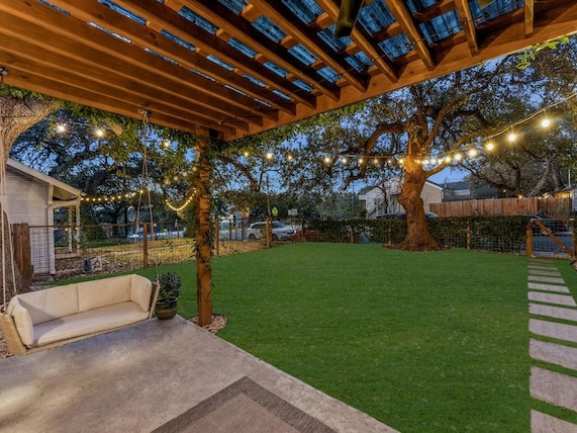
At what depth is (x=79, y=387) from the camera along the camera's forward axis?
2.47 meters

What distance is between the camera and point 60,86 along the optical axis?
103 inches

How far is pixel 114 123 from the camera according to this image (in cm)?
328

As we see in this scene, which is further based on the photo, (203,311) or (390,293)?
(390,293)

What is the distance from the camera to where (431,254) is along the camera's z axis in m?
8.93

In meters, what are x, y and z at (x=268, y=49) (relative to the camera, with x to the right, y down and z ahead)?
(-0.15, -1.26, 2.08)

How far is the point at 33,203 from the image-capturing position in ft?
28.6

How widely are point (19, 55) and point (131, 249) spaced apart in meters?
11.2

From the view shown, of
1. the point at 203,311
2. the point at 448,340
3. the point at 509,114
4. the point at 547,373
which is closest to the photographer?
the point at 547,373

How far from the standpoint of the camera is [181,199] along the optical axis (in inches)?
657

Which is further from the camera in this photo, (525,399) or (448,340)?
(448,340)

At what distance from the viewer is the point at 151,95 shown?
2716mm

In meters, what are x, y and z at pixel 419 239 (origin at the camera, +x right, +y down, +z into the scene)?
(4.95, 0.86, 10.13)

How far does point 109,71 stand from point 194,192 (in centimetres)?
174

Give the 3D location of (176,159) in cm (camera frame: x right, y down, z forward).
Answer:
(-166, -85, 414)

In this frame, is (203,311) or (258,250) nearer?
(203,311)

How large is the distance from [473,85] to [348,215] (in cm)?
1701

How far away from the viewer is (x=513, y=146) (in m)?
10.7

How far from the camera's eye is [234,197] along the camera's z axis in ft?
48.5

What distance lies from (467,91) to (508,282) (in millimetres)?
6491

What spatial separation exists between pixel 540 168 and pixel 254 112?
2961cm

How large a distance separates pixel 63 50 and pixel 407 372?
3733 millimetres

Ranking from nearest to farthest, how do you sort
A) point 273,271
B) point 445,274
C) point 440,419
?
point 440,419, point 445,274, point 273,271
